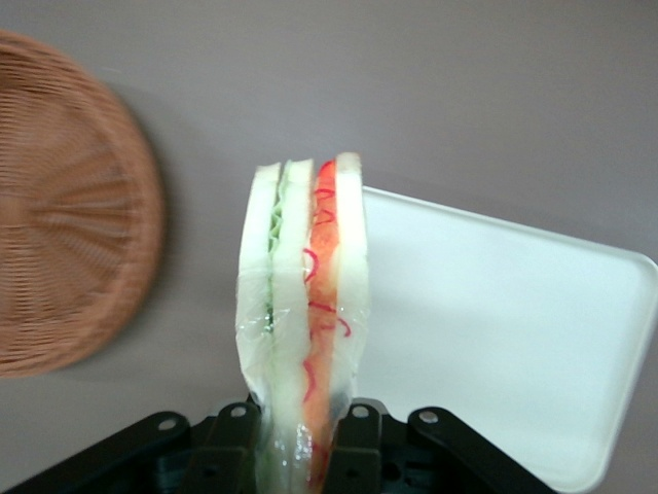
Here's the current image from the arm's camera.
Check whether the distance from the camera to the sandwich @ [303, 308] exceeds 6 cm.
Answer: yes
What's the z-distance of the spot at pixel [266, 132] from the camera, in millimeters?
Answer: 386 mm
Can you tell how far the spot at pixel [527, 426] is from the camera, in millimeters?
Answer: 422 mm
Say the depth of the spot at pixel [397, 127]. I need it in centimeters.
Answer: 39.0 cm
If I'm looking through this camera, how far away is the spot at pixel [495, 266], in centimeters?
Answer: 40.4 cm
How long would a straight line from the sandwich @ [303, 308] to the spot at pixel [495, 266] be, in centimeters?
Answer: 32.8 cm
